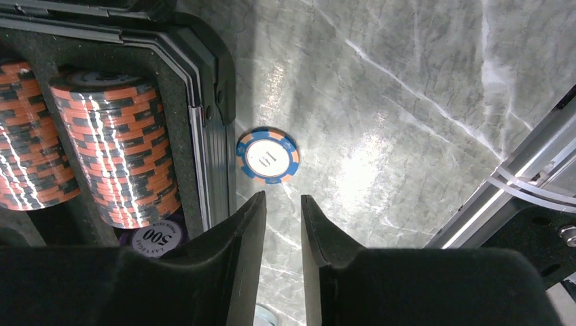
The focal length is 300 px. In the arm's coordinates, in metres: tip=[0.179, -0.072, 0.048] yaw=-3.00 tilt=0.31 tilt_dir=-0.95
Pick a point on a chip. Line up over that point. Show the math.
Chip: pixel (267, 151)
Going straight down, the gripper lands at: (294, 155)
Error right in the picture: about -0.017 m
Error up in the picture: about 0.001 m
Picture right, in the arm's axes = (cos(yaw), sin(yaw)) = (cos(-3.00), sin(-3.00)) = (-0.990, -0.141)
Picture up, in the arm's axes = (-sin(yaw), cos(yaw)) = (0.141, -0.990)
Move = error right * picture right + error up * picture up = -0.017 * (-0.990, -0.141) + 0.001 * (0.141, -0.990) = (0.017, 0.001) m
New position = tip + move = (0.179, -0.072) + (0.017, 0.001) = (0.196, -0.071) m
Length of the move = sqrt(0.017^2 + 0.001^2) = 0.017 m
Lined up to begin with (within 0.02 m)? 0.017 < 0.02, so yes
